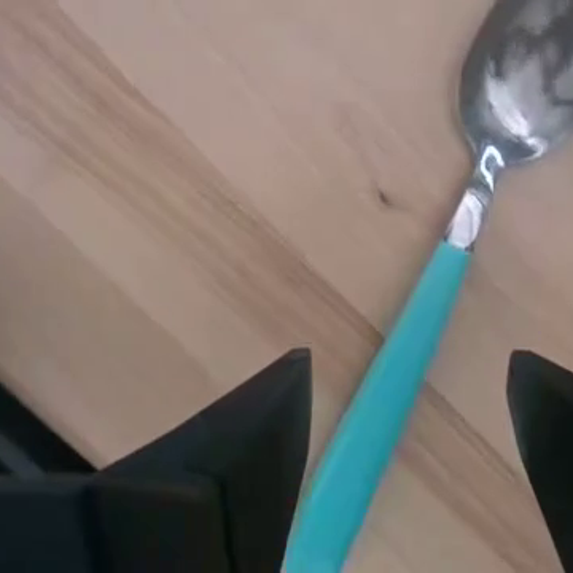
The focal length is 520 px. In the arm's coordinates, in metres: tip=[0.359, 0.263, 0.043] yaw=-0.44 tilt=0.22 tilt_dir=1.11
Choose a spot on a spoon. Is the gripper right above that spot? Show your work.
Spoon: pixel (534, 69)
Spot straight below the gripper: (397, 324)
Error right in the picture ~ 0.040 m
Error up in the picture ~ 0.074 m
Picture right, in the arm's axes = (cos(yaw), sin(yaw)) = (cos(-0.44), sin(-0.44)) = (0.905, -0.426)
Picture up, in the arm's axes = (-sin(yaw), cos(yaw)) = (0.426, 0.905)
Move = error right * picture right + error up * picture up = 0.040 * (0.905, -0.426) + 0.074 * (0.426, 0.905) = (0.068, 0.050) m
Goal = tip + move = (0.359, 0.263) + (0.068, 0.050) = (0.427, 0.313) m
Length of the move = sqrt(0.068**2 + 0.050**2) = 0.084 m
Lined up (within 0.02 m)? 0.084 >= 0.02, so no
